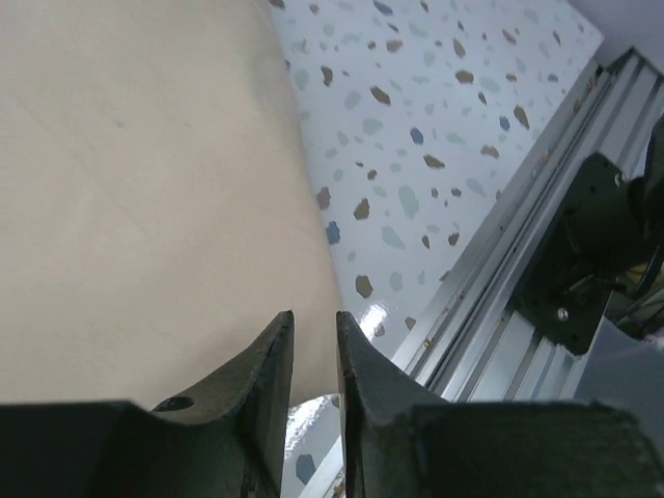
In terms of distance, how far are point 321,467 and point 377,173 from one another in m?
0.27

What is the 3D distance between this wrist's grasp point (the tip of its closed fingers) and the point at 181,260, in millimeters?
75

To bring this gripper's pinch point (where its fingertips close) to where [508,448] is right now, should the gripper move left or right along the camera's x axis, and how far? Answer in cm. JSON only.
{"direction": "right", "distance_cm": 2.2}

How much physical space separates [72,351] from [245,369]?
0.356ft

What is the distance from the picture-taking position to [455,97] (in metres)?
0.36

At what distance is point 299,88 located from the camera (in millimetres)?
312

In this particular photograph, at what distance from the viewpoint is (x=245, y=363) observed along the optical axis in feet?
0.32

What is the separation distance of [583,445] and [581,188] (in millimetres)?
392

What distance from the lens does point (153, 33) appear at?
0.21m

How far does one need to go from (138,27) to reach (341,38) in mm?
186

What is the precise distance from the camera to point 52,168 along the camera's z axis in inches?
6.86

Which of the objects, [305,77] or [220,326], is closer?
[220,326]

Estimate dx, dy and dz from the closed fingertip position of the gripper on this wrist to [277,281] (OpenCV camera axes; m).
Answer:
(-0.021, -0.010, 0.047)

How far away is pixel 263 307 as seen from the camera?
0.621ft

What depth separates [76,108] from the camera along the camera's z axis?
0.18 meters

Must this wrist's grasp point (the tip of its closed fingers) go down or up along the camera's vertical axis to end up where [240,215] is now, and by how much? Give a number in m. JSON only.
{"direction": "up", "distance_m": 0.042}

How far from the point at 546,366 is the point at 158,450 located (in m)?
0.32

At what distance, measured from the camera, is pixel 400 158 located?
321 millimetres

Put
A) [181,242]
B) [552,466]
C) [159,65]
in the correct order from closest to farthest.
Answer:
[552,466] → [181,242] → [159,65]

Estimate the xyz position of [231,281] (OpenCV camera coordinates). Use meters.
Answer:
(-0.050, 0.014, 0.187)

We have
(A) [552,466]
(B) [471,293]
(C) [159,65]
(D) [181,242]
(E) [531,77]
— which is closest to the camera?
(A) [552,466]

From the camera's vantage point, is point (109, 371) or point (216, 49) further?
point (216, 49)

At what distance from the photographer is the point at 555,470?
3.1 cm

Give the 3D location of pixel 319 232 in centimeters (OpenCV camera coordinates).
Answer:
(-1.0, -1.0, 20.9)

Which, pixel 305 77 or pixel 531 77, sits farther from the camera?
pixel 531 77

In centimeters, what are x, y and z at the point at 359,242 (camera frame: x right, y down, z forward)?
(1.5, -0.7, 28.6)
